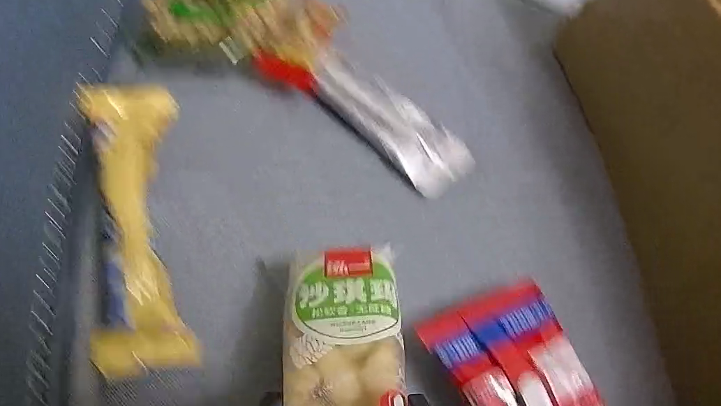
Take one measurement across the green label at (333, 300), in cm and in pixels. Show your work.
Actual size ≈ 3.0 cm
Opposite edges: (292, 303), (397, 296)
Apparent size = √((397 − 292)² + (303 − 296)²) = 105 px
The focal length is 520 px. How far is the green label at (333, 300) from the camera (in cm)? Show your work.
Distance = focal length × actual size / apparent size = 520 × 3.0 / 105 = 14.9 cm
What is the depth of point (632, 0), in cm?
25.6
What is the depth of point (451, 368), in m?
0.192
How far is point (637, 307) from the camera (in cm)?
25.7
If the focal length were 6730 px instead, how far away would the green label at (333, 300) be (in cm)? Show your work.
Distance = focal length × actual size / apparent size = 6730 × 3.0 / 105 = 192.3 cm
